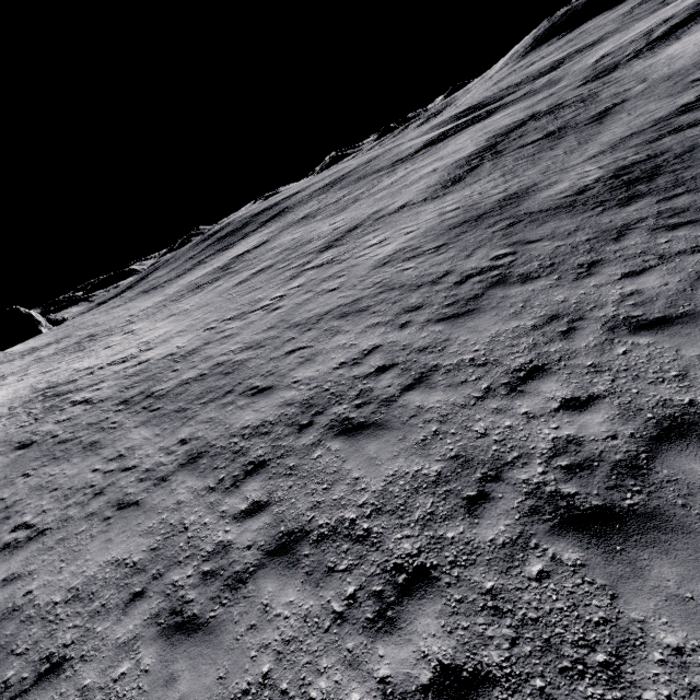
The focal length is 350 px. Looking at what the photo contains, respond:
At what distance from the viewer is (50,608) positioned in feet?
20.9

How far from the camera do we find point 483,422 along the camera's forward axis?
19.7 ft

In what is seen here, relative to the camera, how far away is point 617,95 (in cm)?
2123

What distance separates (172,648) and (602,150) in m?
21.7

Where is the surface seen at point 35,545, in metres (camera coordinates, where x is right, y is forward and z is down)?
(-7.24, 8.05, 4.49)

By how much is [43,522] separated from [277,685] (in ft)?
26.8

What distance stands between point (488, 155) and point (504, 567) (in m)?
26.4

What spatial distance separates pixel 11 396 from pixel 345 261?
76.8ft

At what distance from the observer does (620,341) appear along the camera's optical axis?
245 inches

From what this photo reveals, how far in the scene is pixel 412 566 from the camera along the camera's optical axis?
4602mm

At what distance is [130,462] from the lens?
9.62 meters

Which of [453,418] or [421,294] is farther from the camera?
[421,294]

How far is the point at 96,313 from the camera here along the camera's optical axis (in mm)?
58500

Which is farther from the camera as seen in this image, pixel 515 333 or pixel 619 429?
pixel 515 333

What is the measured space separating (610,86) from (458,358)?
29127mm

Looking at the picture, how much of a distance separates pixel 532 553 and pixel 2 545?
11684 mm

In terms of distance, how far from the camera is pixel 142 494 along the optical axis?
323 inches

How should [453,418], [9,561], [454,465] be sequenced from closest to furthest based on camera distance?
1. [454,465]
2. [453,418]
3. [9,561]

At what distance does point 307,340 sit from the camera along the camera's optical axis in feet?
38.9

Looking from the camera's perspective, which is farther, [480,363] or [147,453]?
[147,453]

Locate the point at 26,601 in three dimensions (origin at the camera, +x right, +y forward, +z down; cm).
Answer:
(-620, 672, 482)

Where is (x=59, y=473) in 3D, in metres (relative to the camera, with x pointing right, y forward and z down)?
(-8.73, 10.52, 3.70)

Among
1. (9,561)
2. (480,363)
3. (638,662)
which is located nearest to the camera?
(638,662)
